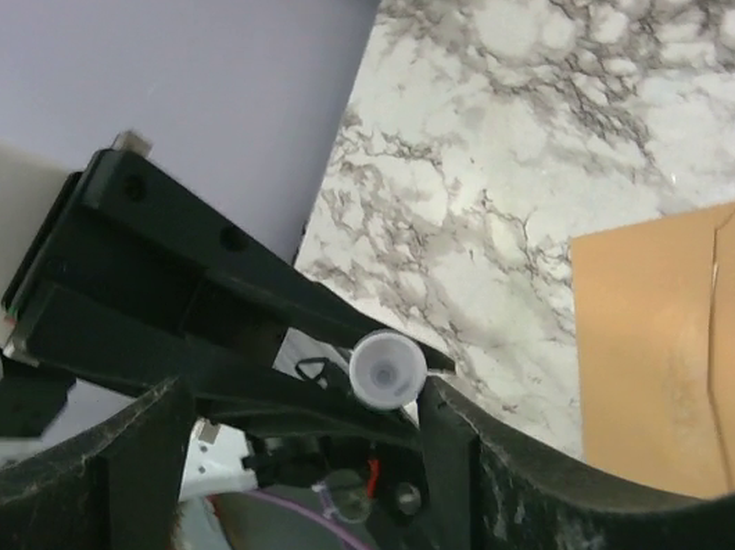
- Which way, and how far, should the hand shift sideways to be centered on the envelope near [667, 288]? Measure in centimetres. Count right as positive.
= 22.5
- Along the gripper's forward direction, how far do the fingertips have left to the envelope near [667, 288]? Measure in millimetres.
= 153
